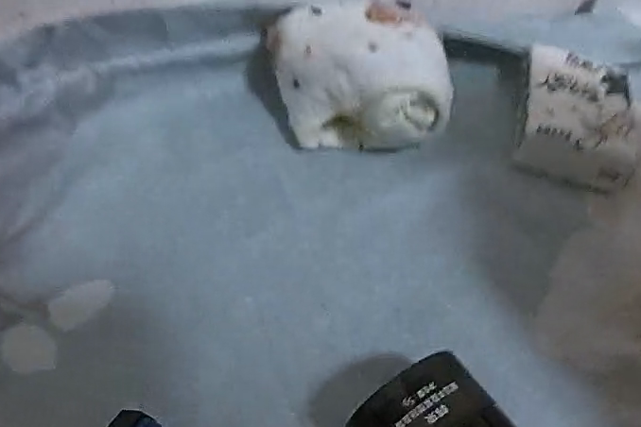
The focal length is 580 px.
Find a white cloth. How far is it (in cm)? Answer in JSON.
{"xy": [361, 74], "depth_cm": 20.5}
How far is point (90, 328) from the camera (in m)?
0.171
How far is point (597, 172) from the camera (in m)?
0.233
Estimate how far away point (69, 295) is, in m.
0.176
